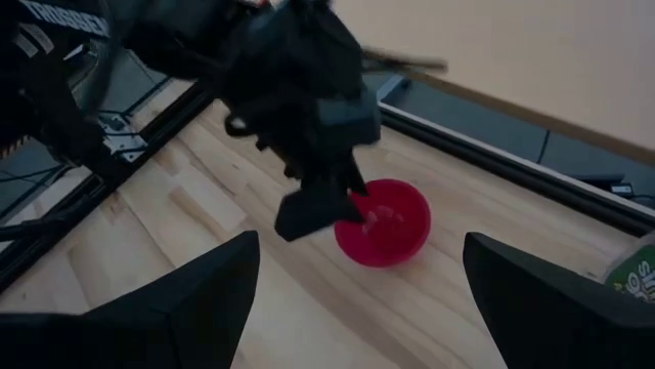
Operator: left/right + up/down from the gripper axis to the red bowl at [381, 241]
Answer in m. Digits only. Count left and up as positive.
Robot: -0.050, -0.150
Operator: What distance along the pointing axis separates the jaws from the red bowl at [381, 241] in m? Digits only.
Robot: 0.263
